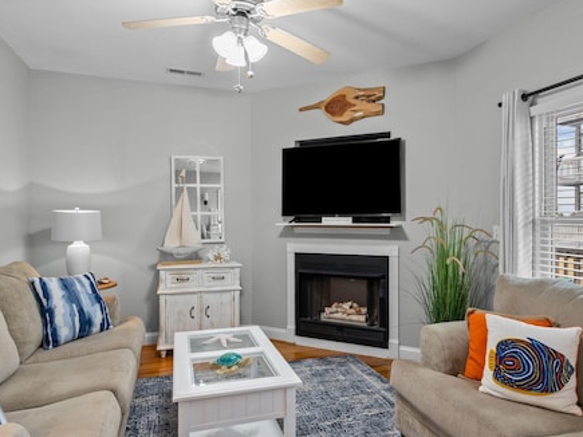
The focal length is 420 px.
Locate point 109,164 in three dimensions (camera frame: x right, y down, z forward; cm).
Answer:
(-175, -52, 415)

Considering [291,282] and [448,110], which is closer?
[448,110]

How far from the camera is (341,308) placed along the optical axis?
422cm

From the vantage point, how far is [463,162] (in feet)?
11.5

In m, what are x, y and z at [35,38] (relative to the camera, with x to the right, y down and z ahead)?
(-1.91, -1.35, 3.22)

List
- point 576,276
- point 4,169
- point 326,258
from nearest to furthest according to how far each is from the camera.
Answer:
point 576,276 < point 4,169 < point 326,258

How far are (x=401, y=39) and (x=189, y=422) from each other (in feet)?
9.54

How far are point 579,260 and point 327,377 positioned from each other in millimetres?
1942

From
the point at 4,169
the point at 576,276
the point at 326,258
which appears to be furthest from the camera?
the point at 326,258

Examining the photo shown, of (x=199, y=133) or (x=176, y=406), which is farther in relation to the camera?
(x=199, y=133)

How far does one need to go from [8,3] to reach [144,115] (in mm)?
1596

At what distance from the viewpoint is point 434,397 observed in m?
1.96

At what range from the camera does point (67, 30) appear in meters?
3.08

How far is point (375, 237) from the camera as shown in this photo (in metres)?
3.94

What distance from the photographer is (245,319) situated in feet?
15.0

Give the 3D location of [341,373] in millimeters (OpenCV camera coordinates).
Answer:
(401, 1241, 3408)

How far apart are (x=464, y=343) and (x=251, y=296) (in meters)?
2.70

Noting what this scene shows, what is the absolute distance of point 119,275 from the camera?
4.16 m

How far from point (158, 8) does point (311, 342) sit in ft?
10.3

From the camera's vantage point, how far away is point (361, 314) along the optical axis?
4114mm

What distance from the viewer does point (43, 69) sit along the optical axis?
3.91 metres

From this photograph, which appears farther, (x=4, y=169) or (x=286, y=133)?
(x=286, y=133)

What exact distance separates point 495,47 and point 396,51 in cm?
74
